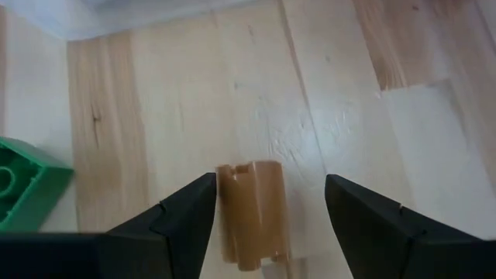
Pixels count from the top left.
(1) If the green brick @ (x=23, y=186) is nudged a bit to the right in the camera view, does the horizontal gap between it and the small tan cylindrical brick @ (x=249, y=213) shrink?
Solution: yes
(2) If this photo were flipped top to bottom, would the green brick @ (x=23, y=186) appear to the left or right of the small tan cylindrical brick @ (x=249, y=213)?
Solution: left
